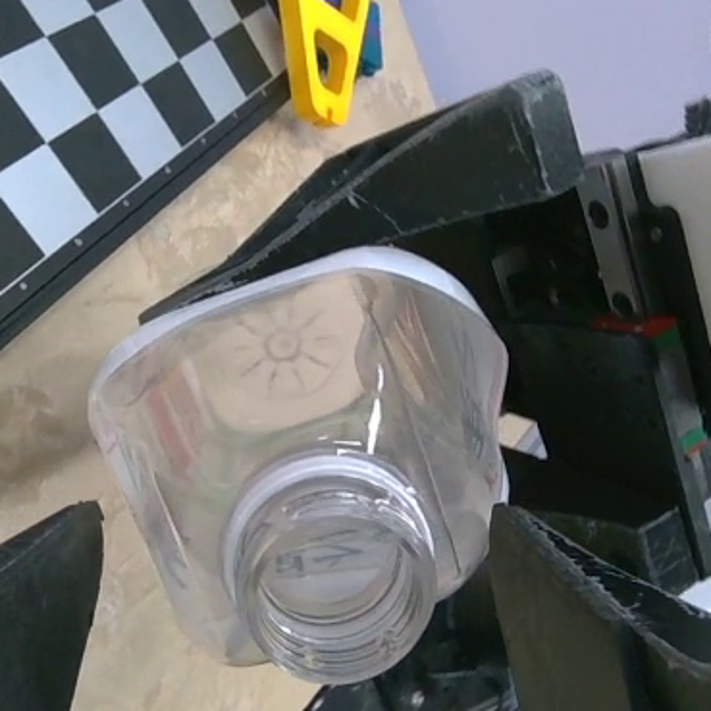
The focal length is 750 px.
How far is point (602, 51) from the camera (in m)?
0.608
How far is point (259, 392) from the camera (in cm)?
14.7
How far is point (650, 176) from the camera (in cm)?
14.8
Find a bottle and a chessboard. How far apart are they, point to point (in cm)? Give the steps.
Bottle: pixel (293, 428), depth ≈ 14.4 cm
Chessboard: pixel (93, 64), depth ≈ 34.0 cm
Gap in the image plane ≈ 18.8 cm
Depth gap = 34.0 − 14.4 = 19.6 cm
Straight-line distance = √(gap in the image plane² + depth gap²) = √(18.8² + 19.6²) = 27.2 cm
